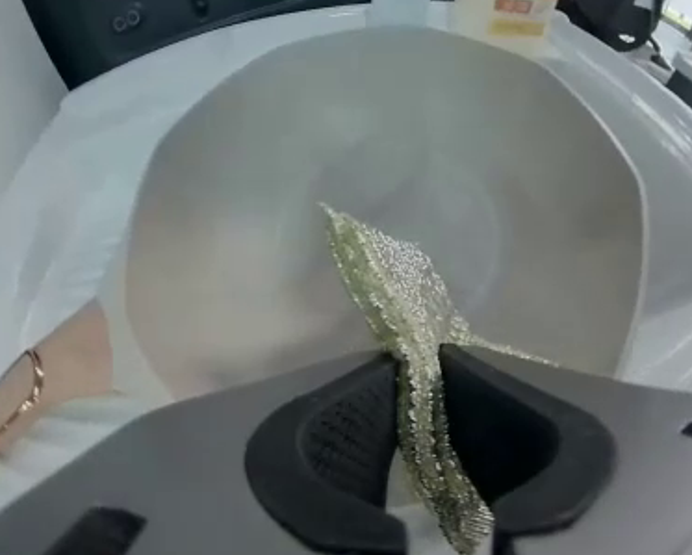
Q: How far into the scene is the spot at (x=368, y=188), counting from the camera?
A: 23.6 cm
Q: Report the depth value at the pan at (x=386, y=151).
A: 23.9 cm
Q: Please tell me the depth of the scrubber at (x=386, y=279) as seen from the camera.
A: 10.6 cm
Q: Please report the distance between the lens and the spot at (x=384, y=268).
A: 10.7 cm
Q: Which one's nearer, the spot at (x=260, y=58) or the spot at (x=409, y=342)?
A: the spot at (x=409, y=342)
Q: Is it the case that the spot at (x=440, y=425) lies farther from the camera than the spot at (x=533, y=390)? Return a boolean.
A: true
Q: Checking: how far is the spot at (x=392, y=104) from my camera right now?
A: 22.0 cm
